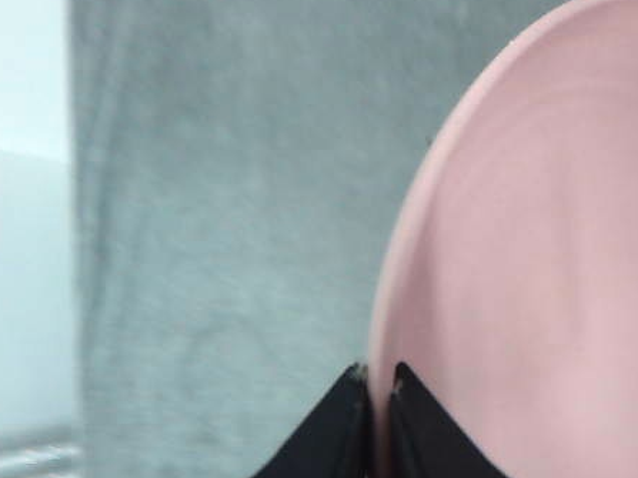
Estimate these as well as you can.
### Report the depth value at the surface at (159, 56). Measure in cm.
54.8 centimetres.

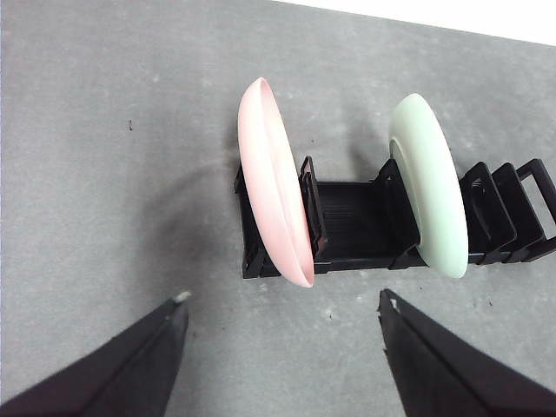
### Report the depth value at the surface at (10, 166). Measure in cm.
41.8 centimetres.

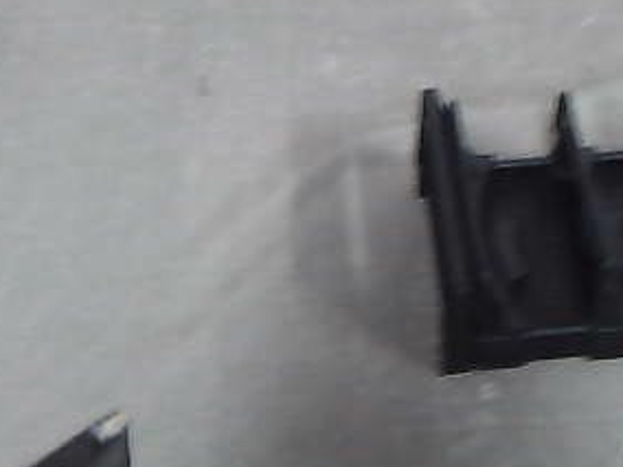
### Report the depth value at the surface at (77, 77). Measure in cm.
60.8 centimetres.

